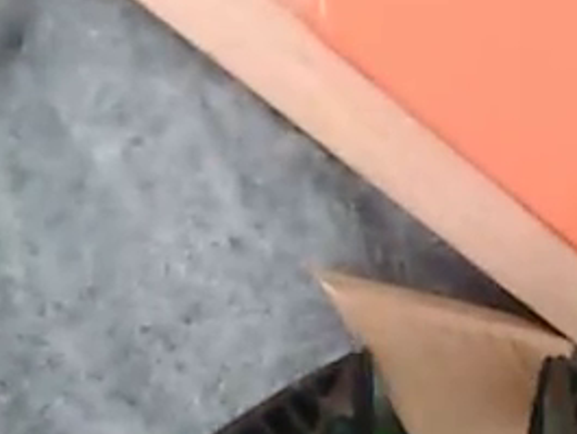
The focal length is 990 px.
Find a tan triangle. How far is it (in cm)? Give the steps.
Location: (458, 417)
Edges: (401, 423), (554, 334)
Apparent size = √((554 - 401)² + (423 - 334)²) = 177 px
Physical size ≈ 2.2 cm
Distance = focal length · physical size / apparent size = 990 · 2.2 / 177 = 12.3 cm
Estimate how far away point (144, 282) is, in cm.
12.7
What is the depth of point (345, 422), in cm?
10.9
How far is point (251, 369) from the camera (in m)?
0.131
